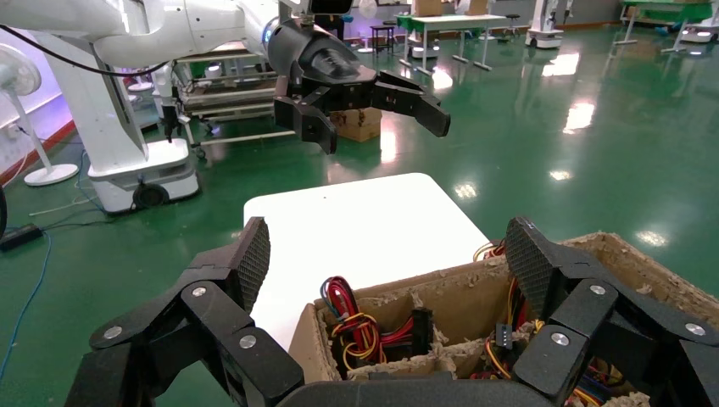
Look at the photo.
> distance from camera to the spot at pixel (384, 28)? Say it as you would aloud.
Four hundred seventy centimetres
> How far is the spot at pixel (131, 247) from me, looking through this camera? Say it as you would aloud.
Two hundred one centimetres
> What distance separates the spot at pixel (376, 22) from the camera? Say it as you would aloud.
Four hundred ninety-seven centimetres
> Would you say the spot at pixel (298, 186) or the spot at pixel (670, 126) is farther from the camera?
The spot at pixel (670, 126)
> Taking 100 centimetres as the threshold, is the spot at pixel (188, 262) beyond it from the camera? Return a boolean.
True
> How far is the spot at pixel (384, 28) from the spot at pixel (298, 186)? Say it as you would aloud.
Three hundred nineteen centimetres
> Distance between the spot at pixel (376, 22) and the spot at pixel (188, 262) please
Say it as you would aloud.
Four hundred thirty centimetres
